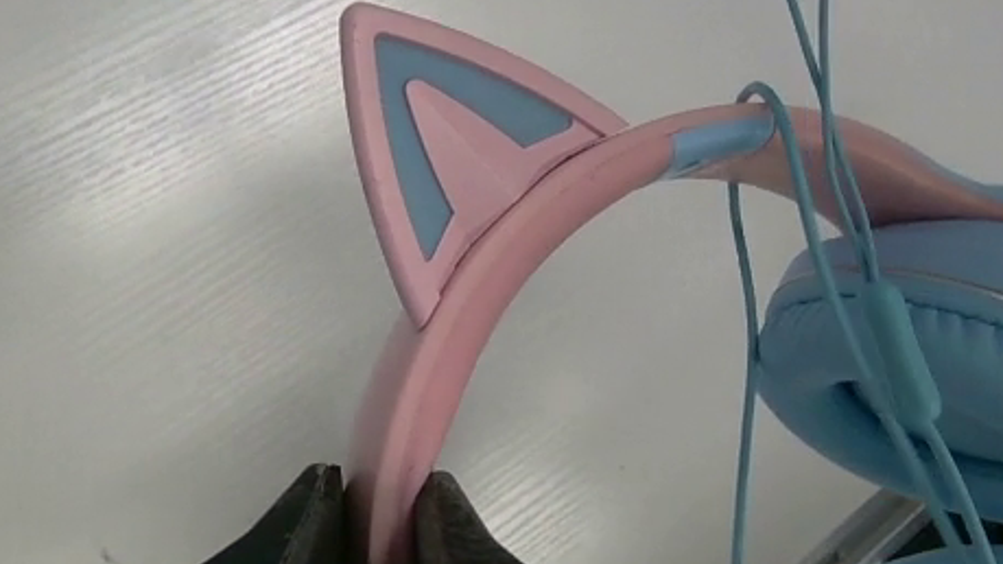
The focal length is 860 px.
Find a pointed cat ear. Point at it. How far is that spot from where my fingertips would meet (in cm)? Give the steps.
Where the fingertips would meet: at (378, 483), depth: about 14.9 cm
Pointed cat ear: at (457, 125), depth: about 13.9 cm
Ahead = object depth - fingertip depth = 13.9 - 14.9 = -1.0 cm
Right of the fingertips: about 1.3 cm
Down from the fingertips: about -5.9 cm
Distance = sqrt(ahead^2 + right^2 + down^2) = sqrt((-1.0)^2 + 1.3^2 + (-5.9)^2) = 6.1 cm
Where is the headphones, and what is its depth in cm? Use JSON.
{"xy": [927, 350], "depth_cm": 15.8}
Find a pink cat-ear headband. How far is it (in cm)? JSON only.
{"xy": [486, 158], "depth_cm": 14.0}
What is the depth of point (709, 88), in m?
0.388
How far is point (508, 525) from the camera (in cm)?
35.5
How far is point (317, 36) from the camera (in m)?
0.331
